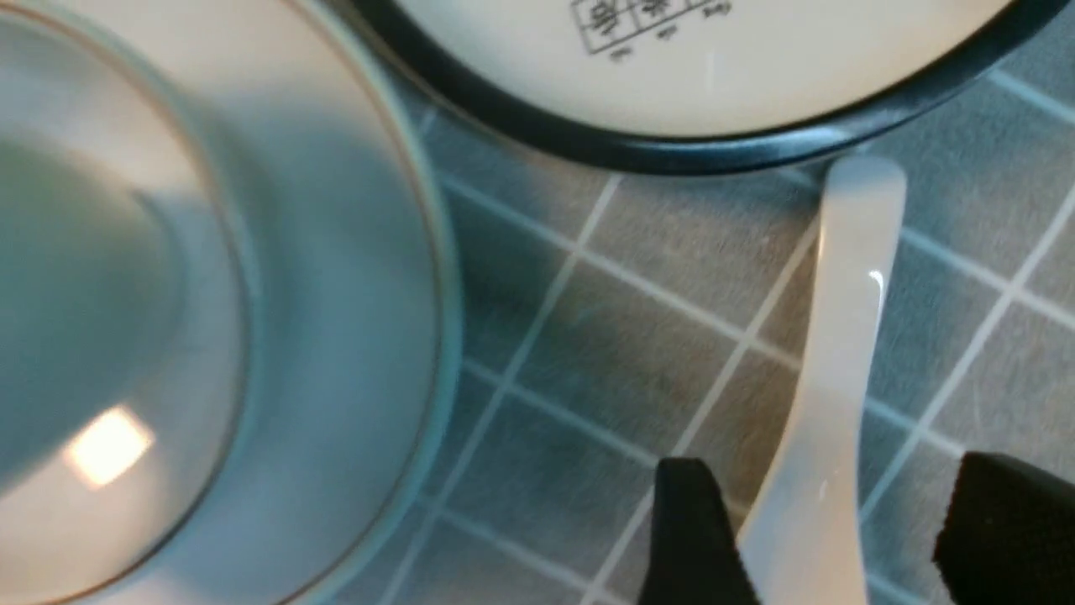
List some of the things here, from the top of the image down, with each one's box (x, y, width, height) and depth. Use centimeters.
1. white plate: [61, 0, 401, 605], 18.4 cm
2. white plate with black rim: [340, 0, 727, 175], 17.5 cm
3. white plate: [396, 0, 614, 137], 17.5 cm
4. white plate: [0, 2, 246, 603], 19.6 cm
5. white spoon: [737, 156, 169, 449], 19.4 cm

